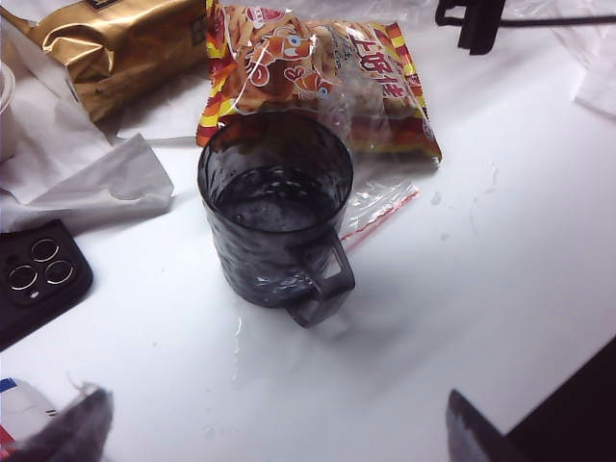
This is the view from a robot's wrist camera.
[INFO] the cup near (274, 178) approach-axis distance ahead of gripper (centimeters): 19
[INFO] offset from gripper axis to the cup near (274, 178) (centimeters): 2 left, 2 down
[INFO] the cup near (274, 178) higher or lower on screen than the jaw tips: higher
